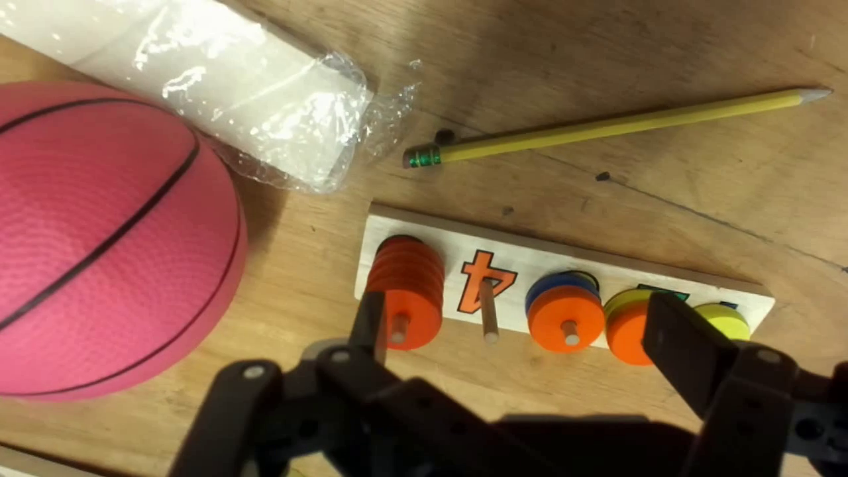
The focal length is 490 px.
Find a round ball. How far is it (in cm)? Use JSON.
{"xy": [124, 239], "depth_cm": 15.3}
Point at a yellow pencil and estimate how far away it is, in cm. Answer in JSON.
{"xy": [428, 154], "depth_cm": 22.3}
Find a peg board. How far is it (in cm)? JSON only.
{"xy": [525, 259], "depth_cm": 24.7}
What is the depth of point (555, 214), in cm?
24.5
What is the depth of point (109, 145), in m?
0.157
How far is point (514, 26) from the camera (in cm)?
20.0
